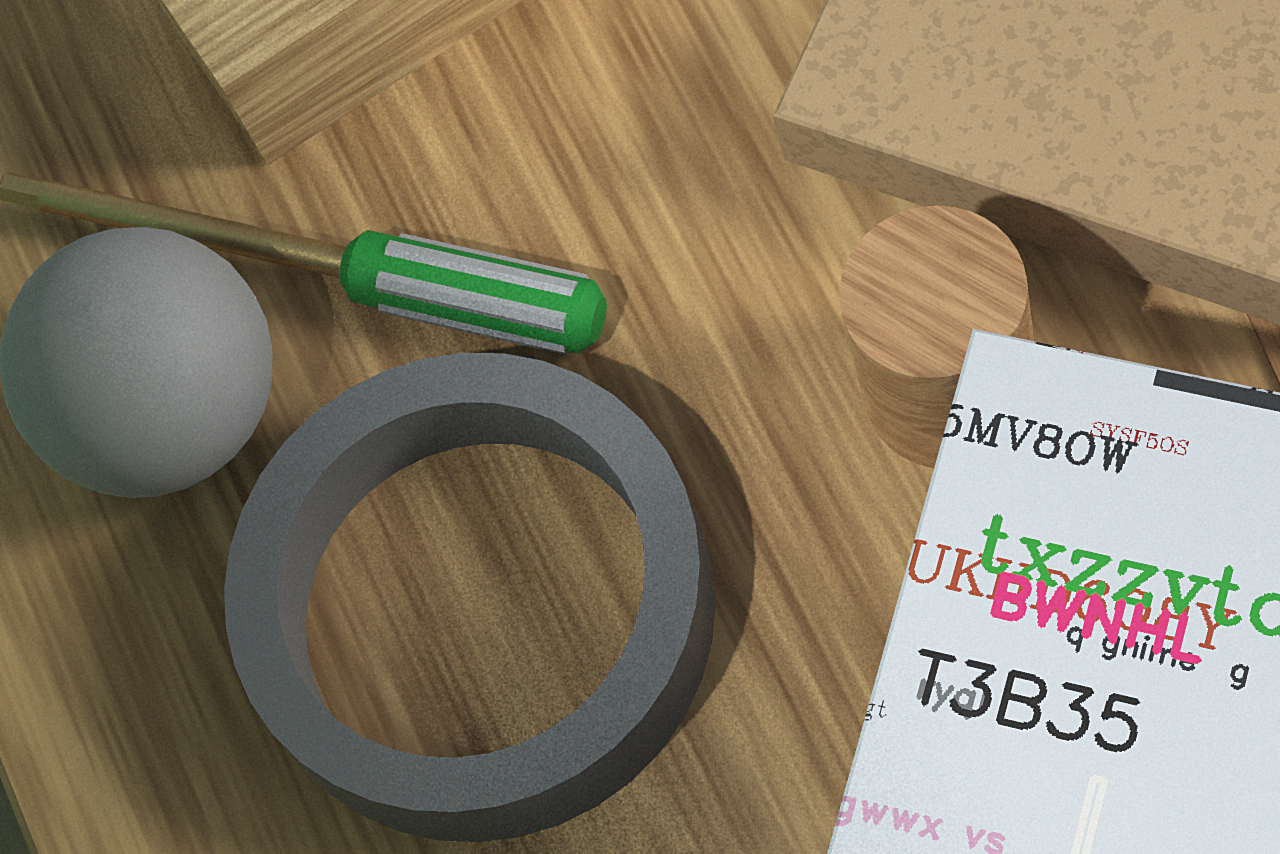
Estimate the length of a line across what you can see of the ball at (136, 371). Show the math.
Physical size ≈ 5.6 cm
Edges: (136, 227), (136, 497)
Size in pixels = 497 - 227 = 270 px
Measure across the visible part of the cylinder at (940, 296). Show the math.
Physical size ≈ 4.5 cm
Edges: (863, 396), (996, 226)
Size in pixels = √((996 - 863)² + (396 - 226)²) = 216 px
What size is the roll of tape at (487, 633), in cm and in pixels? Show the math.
Physical size ≈ 10.1 cm
Edges: (361, 382), (578, 815)
Size in pixels = √((578 - 361)² + (815 - 382)²) = 484 px
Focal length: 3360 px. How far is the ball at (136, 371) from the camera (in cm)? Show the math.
Depth = focal length × physical size / size in pixels = 3360 × 5.6 / 270 = 69.7 cm
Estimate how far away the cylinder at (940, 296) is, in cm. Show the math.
Depth = focal length × physical size / size in pixels = 3360 × 4.5 / 216 = 70.0 cm
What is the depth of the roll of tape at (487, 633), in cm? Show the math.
Depth = focal length × physical size / size in pixels = 3360 × 10.1 / 484 = 70.1 cm
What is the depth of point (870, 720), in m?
0.609
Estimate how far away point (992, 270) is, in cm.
65.9
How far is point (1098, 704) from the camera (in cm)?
60.4
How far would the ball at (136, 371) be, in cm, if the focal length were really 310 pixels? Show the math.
Depth = focal length × physical size / size in pixels = 310 × 5.6 / 270 = 6.4 cm
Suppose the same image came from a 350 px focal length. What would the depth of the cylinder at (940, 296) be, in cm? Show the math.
Depth = focal length × physical size / size in pixels = 350 × 4.5 / 216 = 7.3 cm
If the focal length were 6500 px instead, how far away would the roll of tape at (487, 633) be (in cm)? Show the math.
Depth = focal length × physical size / size in pixels = 6500 × 10.1 / 484 = 135.6 cm
